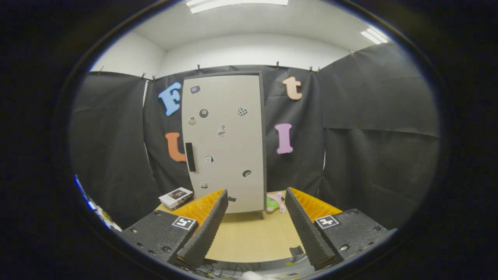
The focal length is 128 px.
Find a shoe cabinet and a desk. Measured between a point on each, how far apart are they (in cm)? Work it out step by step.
Shoe cabinet: pixel (226, 140), depth ≈ 57.8 cm
Desk: pixel (252, 237), depth ≈ 55.1 cm
Difference across the image ≈ 65.2 cm
Depth difference = 57.8 − 55.1 = 2.7 cm
Distance = √(difference across the image² + depth difference²) = √(65.2² + 2.7²) = 65.3 cm
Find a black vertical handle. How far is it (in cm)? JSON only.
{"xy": [190, 157], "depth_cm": 56.4}
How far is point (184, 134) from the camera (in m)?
0.55
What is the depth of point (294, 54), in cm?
117.2
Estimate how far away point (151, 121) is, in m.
1.16
